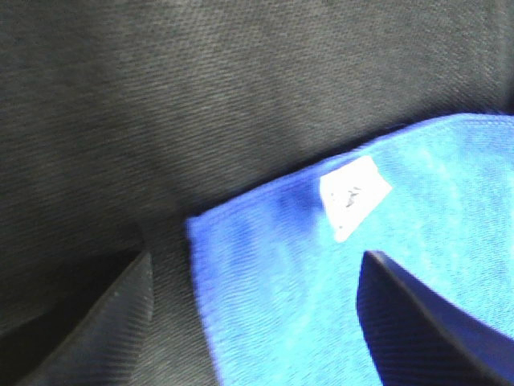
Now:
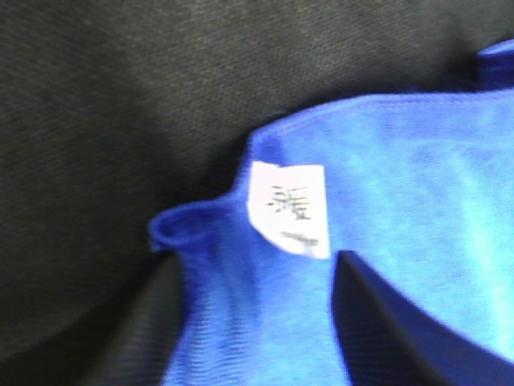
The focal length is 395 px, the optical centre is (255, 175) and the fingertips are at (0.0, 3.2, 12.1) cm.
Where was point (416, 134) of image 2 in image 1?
[491, 148]
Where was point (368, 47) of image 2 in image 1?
[459, 79]
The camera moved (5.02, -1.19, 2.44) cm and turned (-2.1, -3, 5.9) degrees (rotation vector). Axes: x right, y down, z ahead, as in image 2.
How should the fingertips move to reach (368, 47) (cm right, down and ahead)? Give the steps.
Same point in image 1: (459, 79)
Lens distortion: small
Without the rotation = (459, 79) rotated by (2.1, 3, -5.9) degrees = (476, 38)
Disparity in x = 476 - 368 = 108 px
Pixels from centre = 476 - 255 = 221 px
Depth = (focal length · move right - pixels from centre · move ahead) / disparity = (395 · 5.02 - 221 · 2.44) / 108 = (1982.9 - 539.24) / 108 = 1443.66 / 108 = 13.4 cm
Right of the camera = (x - centre x) · depth / focal length = (368 - 255) · 13.4 / 395 = 3.8 cm
Down from the camera = (y - centre y) · depth / focal length = (47 - 175) · 13.4 / 395 = -4.3 cm
Offset = (right, down, depth) - fingertips = (3.8, -4.3, 13.4) - (0.0, 3.2, 12.1) = (3.8, -7.5, 1.3) cm
If I closed now, would that point be between the fingertips? no
